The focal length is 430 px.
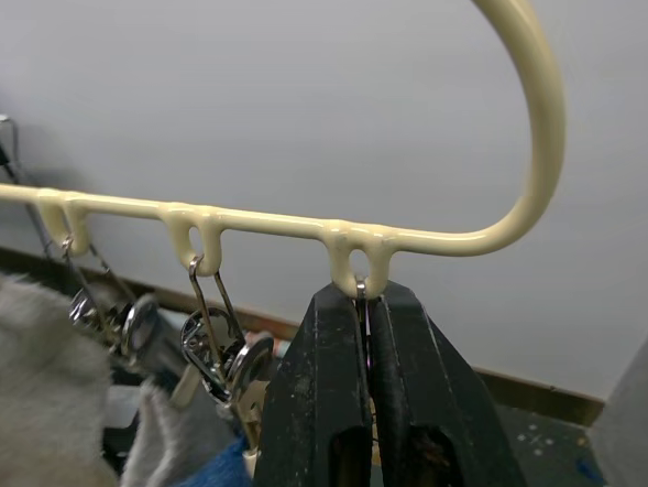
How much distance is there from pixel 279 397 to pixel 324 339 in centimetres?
1.3

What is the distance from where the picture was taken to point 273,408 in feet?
0.21

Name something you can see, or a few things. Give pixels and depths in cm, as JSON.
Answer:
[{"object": "end clip", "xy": [362, 292], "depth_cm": 9.2}]

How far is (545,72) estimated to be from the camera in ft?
0.22

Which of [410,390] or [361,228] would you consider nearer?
[410,390]

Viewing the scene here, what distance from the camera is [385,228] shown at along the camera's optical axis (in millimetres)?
89

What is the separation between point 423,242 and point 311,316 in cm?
2.6

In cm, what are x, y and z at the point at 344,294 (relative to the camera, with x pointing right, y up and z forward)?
(0.4, -1.1, 8.9)

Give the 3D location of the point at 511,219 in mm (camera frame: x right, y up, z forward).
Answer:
(35, 4, 80)

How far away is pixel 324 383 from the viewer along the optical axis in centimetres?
6.5

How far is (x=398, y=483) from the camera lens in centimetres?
6.3

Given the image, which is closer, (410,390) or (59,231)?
(410,390)

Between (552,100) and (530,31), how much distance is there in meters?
0.01

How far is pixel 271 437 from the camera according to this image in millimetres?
61

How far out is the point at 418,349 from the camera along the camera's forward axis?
0.236 ft

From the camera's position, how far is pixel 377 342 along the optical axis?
79mm

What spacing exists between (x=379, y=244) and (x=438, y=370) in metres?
0.03

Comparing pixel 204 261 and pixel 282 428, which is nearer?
pixel 282 428
